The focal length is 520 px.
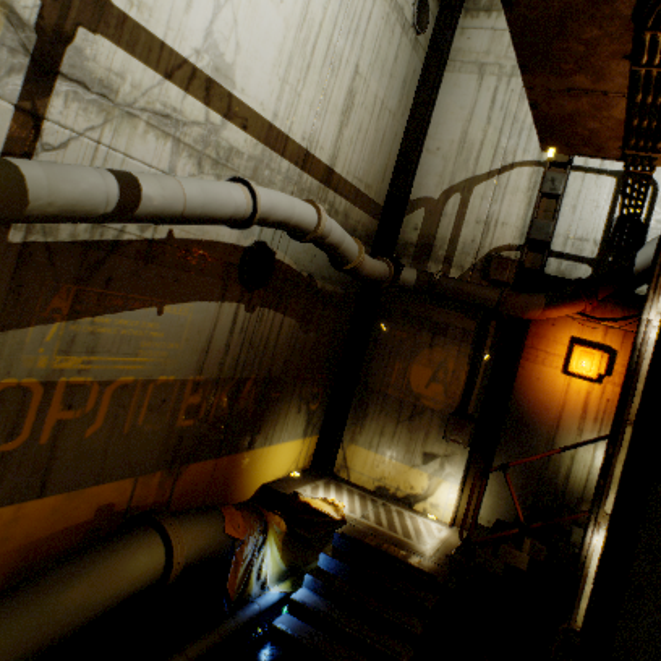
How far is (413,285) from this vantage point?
34.9 feet

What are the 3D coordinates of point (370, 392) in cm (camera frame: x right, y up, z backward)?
(98, -140, -1190)

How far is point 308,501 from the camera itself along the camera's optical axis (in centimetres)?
1024

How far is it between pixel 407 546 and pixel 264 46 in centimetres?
845

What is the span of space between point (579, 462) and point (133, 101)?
30.9ft

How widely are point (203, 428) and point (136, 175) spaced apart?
4.70 m

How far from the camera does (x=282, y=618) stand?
27.2 ft

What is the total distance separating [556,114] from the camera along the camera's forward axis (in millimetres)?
6248

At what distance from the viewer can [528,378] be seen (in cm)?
1021

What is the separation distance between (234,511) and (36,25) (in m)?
6.55

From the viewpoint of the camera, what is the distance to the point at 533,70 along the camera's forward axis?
17.8ft

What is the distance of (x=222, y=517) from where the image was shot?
8030mm

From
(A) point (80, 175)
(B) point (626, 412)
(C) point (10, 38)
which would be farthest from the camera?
(B) point (626, 412)

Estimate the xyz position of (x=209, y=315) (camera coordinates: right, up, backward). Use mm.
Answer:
(-1736, 256, -8102)

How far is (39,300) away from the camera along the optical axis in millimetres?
5923

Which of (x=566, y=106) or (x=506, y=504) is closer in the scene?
(x=566, y=106)

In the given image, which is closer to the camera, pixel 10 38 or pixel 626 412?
pixel 10 38

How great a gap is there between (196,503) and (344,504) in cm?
289

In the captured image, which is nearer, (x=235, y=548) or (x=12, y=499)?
(x=12, y=499)

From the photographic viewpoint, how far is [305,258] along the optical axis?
9.78 m

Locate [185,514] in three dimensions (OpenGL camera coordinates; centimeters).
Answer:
(-187, -244, -751)

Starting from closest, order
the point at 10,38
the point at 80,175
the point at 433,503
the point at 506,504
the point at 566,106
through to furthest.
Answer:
1. the point at 80,175
2. the point at 10,38
3. the point at 566,106
4. the point at 506,504
5. the point at 433,503

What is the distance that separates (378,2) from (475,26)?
3188mm
